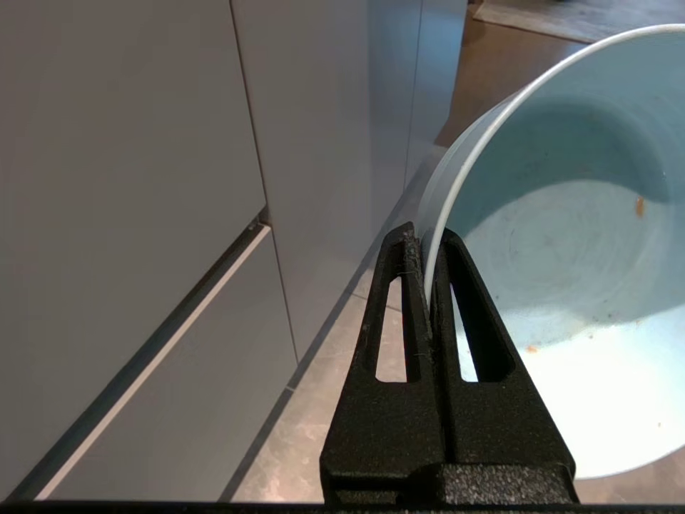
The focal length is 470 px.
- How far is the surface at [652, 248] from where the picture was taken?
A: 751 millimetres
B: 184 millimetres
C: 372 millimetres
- B: 184 millimetres
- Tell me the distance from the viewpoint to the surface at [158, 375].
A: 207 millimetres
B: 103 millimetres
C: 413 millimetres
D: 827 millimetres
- C: 413 millimetres
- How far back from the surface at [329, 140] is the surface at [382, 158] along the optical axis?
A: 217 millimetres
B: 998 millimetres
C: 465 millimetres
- A: 217 millimetres
